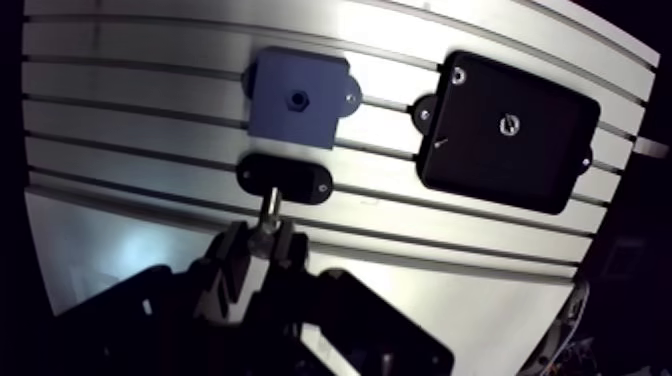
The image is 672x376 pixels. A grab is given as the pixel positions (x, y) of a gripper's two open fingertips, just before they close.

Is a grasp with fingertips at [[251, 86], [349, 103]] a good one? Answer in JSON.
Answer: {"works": true}

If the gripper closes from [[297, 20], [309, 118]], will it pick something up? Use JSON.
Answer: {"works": false, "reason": "finger_hits_object"}

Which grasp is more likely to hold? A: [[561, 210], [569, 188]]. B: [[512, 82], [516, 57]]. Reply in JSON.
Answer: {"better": "B", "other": "finger_hits_object"}

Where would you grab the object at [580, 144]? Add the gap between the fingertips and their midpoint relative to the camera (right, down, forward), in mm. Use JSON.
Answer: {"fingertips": [[528, 88], [535, 63]], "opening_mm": 30, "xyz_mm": [215, -132, 358]}

